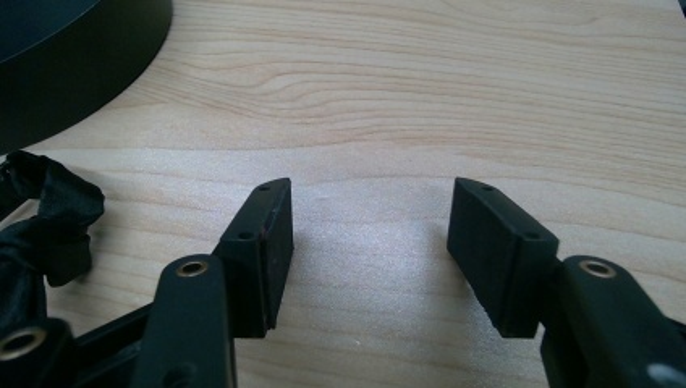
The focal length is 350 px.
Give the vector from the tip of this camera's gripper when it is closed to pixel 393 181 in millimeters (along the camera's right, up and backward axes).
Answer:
(9, 11, -8)

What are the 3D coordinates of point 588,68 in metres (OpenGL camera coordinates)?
(0.105, 0.053, -0.148)

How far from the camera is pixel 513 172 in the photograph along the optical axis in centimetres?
12.3

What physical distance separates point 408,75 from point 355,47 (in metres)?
0.028

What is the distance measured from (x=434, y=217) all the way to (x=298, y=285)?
0.157 ft

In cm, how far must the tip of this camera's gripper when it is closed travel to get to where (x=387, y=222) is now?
0.6

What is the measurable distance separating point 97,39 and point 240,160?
66 millimetres

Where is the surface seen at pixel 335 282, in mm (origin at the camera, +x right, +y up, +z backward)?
(-2, -26, -104)

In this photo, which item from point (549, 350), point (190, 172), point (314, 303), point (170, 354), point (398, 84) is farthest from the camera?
point (398, 84)

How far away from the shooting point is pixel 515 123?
133 mm

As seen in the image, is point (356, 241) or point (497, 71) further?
point (497, 71)

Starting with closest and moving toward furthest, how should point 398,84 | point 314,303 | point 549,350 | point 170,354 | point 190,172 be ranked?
point 170,354, point 549,350, point 314,303, point 190,172, point 398,84

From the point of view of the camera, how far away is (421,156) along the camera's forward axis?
0.126 metres

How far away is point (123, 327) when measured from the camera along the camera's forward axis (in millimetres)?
62

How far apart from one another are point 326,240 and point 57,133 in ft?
0.361

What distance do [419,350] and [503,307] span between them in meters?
0.032

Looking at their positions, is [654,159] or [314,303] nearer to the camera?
[314,303]

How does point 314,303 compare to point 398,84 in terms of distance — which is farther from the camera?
point 398,84

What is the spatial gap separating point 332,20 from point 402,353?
0.144 meters

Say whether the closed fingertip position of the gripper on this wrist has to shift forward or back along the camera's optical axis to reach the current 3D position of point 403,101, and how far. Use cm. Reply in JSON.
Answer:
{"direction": "forward", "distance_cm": 2.6}

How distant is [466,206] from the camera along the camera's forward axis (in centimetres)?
8.6

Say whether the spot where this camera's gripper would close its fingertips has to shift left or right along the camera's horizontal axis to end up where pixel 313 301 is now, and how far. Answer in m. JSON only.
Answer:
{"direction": "left", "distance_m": 0.017}

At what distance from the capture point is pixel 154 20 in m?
0.147

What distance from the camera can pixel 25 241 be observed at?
0.279 ft

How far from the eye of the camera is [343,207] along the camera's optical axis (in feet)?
0.379

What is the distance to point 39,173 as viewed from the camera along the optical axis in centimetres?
10.2

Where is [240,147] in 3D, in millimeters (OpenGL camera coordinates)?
(-37, 17, -128)
